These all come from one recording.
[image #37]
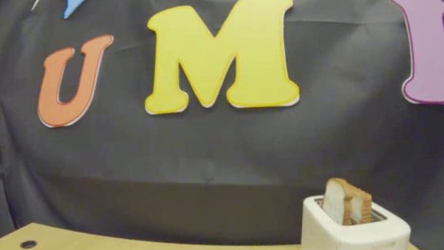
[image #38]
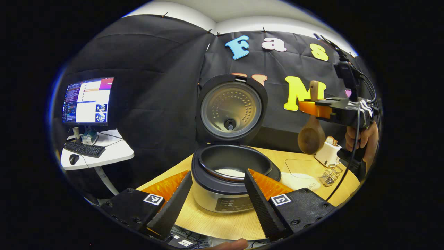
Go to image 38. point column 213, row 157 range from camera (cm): 31.8
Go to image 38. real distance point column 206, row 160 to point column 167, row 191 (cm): 20.4
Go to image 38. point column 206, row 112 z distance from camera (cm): 32.2
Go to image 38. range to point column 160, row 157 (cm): 83.7
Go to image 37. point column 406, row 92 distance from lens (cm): 40.4
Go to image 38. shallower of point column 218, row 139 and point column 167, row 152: point column 218, row 139
